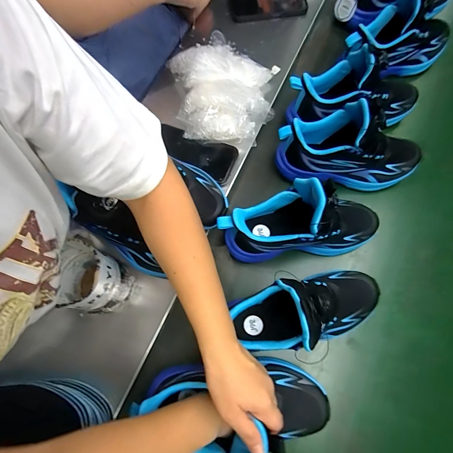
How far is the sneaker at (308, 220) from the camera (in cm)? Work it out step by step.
Opposite edges: (217, 227), (375, 212)
Physical span parallel to the image plane ~ 23.2 cm
Apparent span = sqrt((375 - 217)**2 + (227 - 212)**2) = 159 px
Focal length ~ 290 px
Depth = focal length * physical span / apparent span = 290 * 23.2 / 159 = 42.3 cm
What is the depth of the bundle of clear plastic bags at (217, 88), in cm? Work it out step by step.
Opposite edges: (218, 30), (218, 142)
Physical span parallel to the image plane ~ 20.6 cm
Apparent span = 142 - 30 = 112 px
Depth = focal length * physical span / apparent span = 290 * 20.6 / 112 = 53.3 cm
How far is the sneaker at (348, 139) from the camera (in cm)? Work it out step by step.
Opposite edges: (287, 179), (414, 142)
Physical span parallel to the image plane ~ 21.3 cm
Apparent span = sqrt((414 - 287)**2 + (179 - 142)**2) = 132 px
Depth = focal length * physical span / apparent span = 290 * 21.3 / 132 = 46.8 cm
